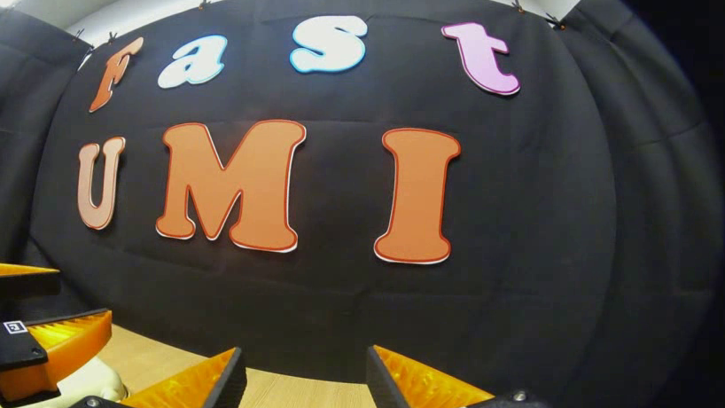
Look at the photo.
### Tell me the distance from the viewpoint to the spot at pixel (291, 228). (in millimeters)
567mm or so.

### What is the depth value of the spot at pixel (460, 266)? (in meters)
0.577m, roughly.

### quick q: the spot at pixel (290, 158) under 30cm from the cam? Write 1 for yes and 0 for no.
0

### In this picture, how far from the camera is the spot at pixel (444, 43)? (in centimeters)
60.6cm, roughly.

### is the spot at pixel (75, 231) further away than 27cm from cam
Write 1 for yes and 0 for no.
1

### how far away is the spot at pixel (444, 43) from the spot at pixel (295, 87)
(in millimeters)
Around 407mm.

